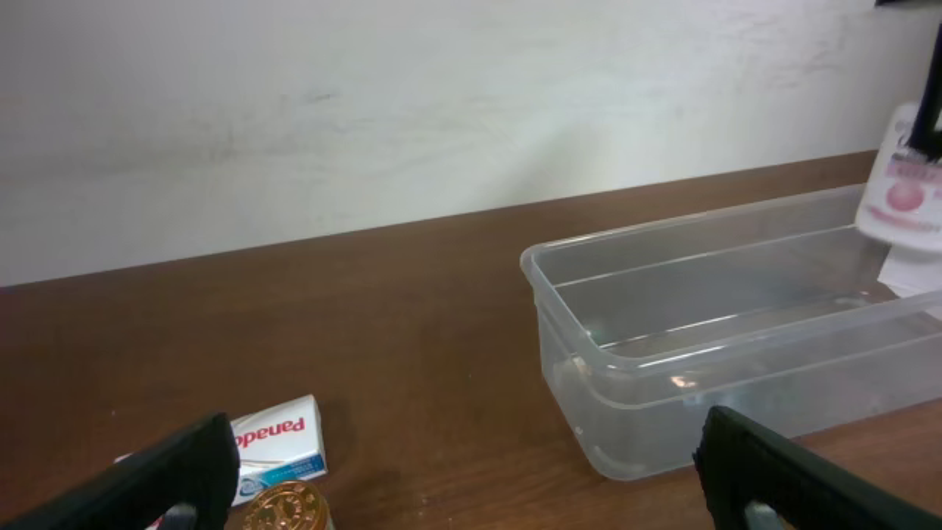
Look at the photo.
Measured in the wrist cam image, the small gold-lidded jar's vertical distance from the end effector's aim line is 5.0 inches down.
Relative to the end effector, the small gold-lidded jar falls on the left.
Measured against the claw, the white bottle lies right.
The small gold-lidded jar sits 8.7 inches from the camera.
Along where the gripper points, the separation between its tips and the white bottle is 10.2 inches.
